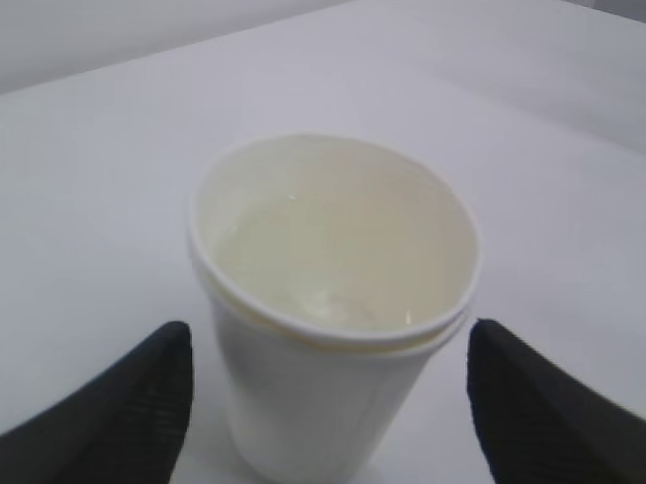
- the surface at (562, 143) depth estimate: 0.364 m
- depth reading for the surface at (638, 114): 0.421 m
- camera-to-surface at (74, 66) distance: 0.365 m
